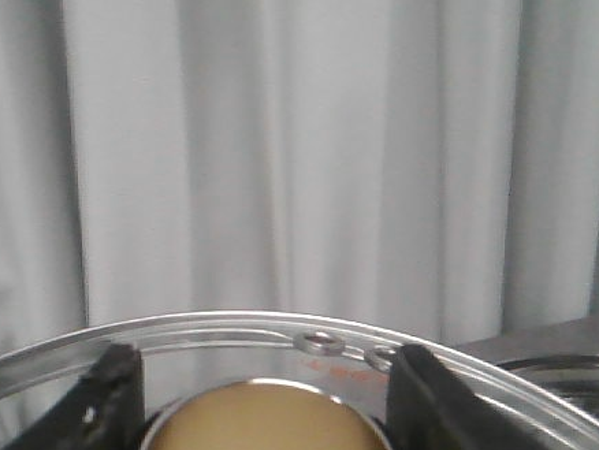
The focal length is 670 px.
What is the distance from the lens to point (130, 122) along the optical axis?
48.9cm

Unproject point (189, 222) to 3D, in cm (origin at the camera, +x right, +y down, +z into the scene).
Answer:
(-8.7, -0.2, 52.9)

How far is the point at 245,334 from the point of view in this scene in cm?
22.2

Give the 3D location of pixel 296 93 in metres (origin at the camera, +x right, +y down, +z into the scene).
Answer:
(-0.003, -0.106, 0.548)

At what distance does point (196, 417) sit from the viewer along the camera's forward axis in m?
0.096

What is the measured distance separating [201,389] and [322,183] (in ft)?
1.545

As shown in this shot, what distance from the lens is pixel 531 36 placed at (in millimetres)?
640

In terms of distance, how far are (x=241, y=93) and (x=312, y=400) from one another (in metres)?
0.463

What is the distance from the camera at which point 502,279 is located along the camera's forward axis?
682 millimetres

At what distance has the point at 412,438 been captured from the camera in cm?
9.9

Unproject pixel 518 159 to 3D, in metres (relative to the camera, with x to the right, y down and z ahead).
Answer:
(0.217, -0.065, 0.686)

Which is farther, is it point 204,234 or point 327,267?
point 327,267

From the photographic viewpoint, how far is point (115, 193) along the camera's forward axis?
1.654ft

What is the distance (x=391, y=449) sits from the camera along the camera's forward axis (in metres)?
0.096

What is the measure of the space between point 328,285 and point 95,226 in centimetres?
21.1

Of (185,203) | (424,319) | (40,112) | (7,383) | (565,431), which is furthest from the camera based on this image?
(424,319)

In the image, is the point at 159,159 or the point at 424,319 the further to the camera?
the point at 424,319

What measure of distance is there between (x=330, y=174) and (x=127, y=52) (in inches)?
7.52

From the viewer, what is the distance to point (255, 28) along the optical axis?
0.535m

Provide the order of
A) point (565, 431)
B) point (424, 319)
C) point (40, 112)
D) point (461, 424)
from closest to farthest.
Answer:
point (461, 424) → point (565, 431) → point (40, 112) → point (424, 319)

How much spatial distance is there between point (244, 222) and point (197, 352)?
0.350m

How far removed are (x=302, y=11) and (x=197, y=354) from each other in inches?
14.54

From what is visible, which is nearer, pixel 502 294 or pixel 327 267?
pixel 327 267
